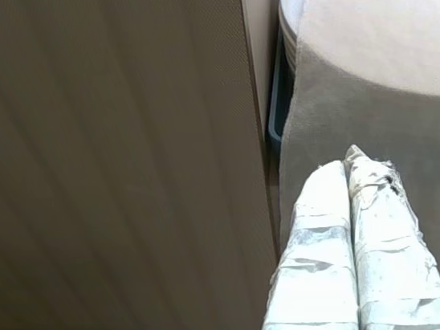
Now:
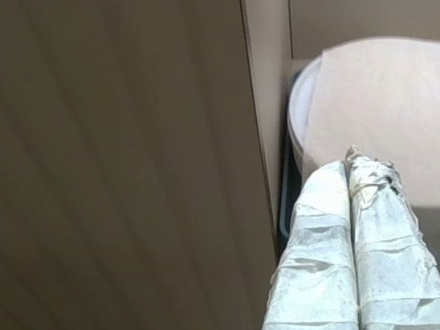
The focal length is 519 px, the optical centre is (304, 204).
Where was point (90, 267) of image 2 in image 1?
[38, 182]
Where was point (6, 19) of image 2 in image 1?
out of view
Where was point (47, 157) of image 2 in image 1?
out of view
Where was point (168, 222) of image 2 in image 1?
[126, 109]
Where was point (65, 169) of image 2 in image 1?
out of view
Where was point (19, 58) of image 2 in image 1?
out of view
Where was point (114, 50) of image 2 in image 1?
out of view
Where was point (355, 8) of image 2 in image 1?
out of view
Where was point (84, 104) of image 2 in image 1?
out of view
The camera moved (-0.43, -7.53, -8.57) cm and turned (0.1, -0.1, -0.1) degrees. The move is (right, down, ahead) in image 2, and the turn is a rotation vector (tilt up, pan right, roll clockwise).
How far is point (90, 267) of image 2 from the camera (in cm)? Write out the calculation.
In image 1: (38, 182)
Lens distortion: small
Corrected for the turn = (38, 182) rotated by (-0.1, 0.1, 0.1) degrees = (39, 182)
Disparity in y = 182 - 267 = -85 px
Pixels from centre = 182 - 204 = -22 px
Depth = (focal length * move down - pixels from centre * move ahead) / disparity = (519 * (-7.53) - (-22) * (-8.57)) / (-85) = (-3908.07 - 188.54) / (-85) = -4096.61 / (-85) = 48.2 cm
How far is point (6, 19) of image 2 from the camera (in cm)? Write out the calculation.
In image 1: out of view, so can't triangulate
Estimated depth: about 26.9 cm
